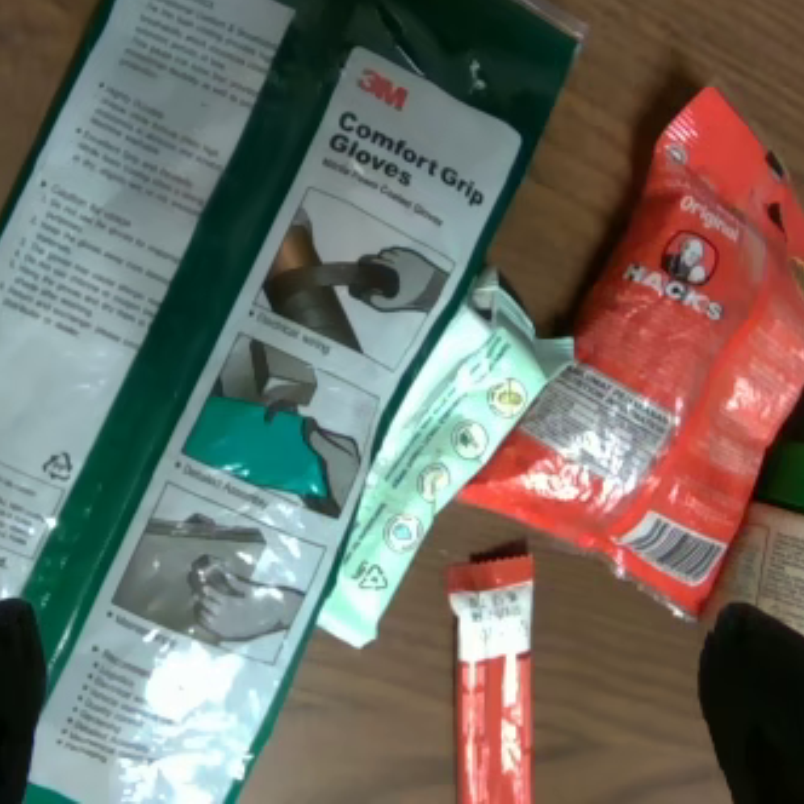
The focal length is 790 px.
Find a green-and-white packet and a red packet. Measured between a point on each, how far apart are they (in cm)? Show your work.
Green-and-white packet: pixel (487, 369), depth: about 25.5 cm
Red packet: pixel (487, 584), depth: about 28.4 cm
Gap across the image: about 7.8 cm
Depth gap = 28.4 - 25.5 = 2.9 cm
Straight-line distance = sqrt(gap across the image^2 + depth gap^2) = sqrt(7.8^2 + 2.9^2) = 8.3 cm
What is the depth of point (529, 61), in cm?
25.2
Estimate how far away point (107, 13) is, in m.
0.231
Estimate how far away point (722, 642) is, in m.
0.091
